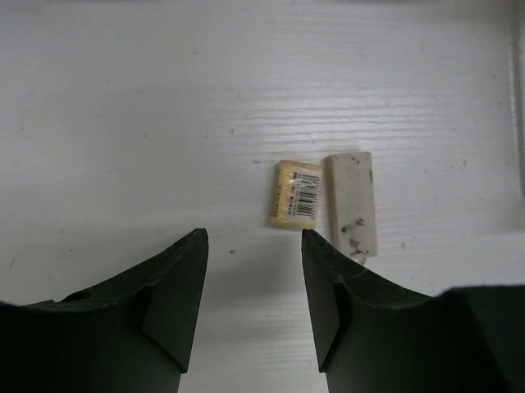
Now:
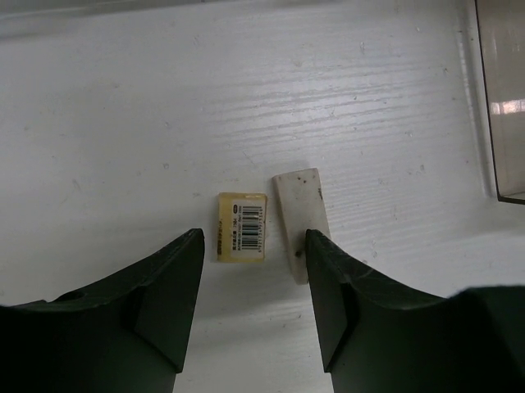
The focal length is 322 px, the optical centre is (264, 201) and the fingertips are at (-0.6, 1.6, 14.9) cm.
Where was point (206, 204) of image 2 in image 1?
[266, 171]
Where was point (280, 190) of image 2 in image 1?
[335, 167]
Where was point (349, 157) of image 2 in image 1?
[400, 145]
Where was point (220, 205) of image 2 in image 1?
[281, 171]
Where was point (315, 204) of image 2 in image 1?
[365, 184]
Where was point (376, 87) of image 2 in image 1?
[431, 84]
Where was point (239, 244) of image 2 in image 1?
[294, 209]
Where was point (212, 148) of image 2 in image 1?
[276, 121]
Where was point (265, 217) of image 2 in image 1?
[320, 188]
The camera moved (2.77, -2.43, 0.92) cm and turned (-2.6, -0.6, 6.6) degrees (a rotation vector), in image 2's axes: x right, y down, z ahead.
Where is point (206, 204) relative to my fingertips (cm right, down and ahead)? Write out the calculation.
Match in image 1: (266, 171)
Lens distortion: small
Corrected for the turn = (266, 171) rotated by (2.6, 0.6, -6.6) degrees = (265, 156)
Parallax in x = 265 - 206 = 59 px
Pixels from centre = 265 - 264 = 1 px
Depth = (focal length * move right - pixels from centre * move ahead) / parallax = (322 * 2.77 - 1 * 0.92) / 59 = (891.94 - 0.92) / 59 = 891.02 / 59 = 15.1 cm
Right of the camera = (x - centre x) * depth / focal length = (206 - 264) * 15.1 / 322 = -2.7 cm
Down from the camera = (y - centre y) * depth / focal length = (204 - 201) * 15.1 / 322 = 0.1 cm
From the fingertips = (right, down, depth) - fingertips = (-2.7, 0.1, 15.1) - (-0.6, 1.6, 14.9) = (-2.1, -1.5, 0.2) cm
Between the fingers? maybe
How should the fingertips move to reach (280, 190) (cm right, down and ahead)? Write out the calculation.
Match in image 1: (335, 167)
Lens distortion: small
Corrected for the turn = (335, 167) rotated by (2.6, 0.6, -6.6) degrees = (334, 144)
Parallax in x = 334 - 280 = 54 px
Pixels from centre = 334 - 264 = 70 px
Depth = (focal length * move right - pixels from centre * move ahead) / parallax = (322 * 2.77 - 70 * 0.92) / 54 = (891.94 - 64.4) / 54 = 827.54 / 54 = 15.3 cm
Right of the camera = (x - centre x) * depth / focal length = (280 - 264) * 15.3 / 322 = 0.8 cm
Down from the camera = (y - centre y) * depth / focal length = (190 - 201) * 15.3 / 322 = -0.5 cm
From the fingertips = (right, down, depth) - fingertips = (0.8, -0.5, 15.3) - (-0.6, 1.6, 14.9) = (1.4, -2.1, 0.4) cm
Between the fingers? no
